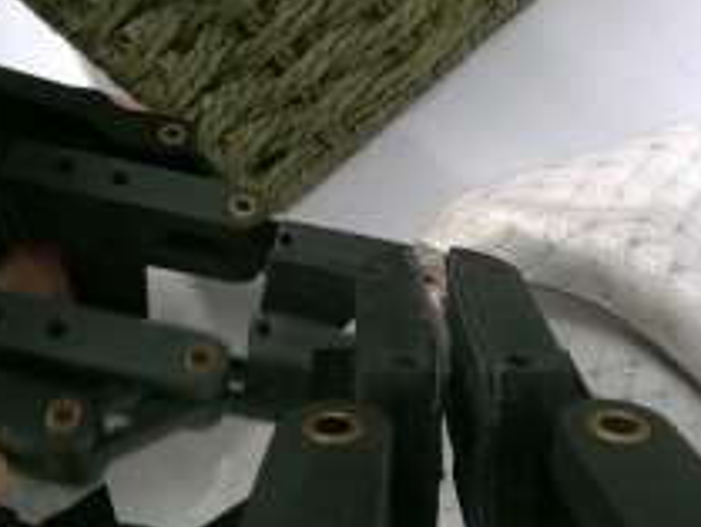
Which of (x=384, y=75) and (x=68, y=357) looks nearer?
(x=68, y=357)

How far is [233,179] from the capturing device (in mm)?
193

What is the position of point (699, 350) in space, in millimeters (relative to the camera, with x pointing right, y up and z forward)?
(66, -16, 135)

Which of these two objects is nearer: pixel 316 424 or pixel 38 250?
pixel 316 424

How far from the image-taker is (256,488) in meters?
0.061

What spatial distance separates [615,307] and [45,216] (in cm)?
11.8

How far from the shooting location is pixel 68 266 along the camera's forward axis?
170 mm

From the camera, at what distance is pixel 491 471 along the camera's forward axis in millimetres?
75

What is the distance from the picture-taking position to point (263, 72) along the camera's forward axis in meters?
0.180

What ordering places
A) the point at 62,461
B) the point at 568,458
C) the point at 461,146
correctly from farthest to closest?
the point at 461,146 > the point at 62,461 > the point at 568,458

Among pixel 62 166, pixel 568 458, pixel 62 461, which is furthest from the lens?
pixel 62 166

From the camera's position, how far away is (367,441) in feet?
0.222

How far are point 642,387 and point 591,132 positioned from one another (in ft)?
0.209

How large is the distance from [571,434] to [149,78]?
134 millimetres

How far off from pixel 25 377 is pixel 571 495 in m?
0.094

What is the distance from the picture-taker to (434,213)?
185 millimetres

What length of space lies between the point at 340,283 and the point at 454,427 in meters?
0.065

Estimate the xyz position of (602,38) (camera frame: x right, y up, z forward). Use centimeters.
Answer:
(6.4, 5.7, 18.3)

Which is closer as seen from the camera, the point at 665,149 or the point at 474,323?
the point at 474,323

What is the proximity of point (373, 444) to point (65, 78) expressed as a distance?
0.284 m

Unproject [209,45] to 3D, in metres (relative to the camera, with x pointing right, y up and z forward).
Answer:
(-0.032, 0.050, 0.169)

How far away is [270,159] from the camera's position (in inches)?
7.81

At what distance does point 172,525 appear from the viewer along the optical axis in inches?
7.11
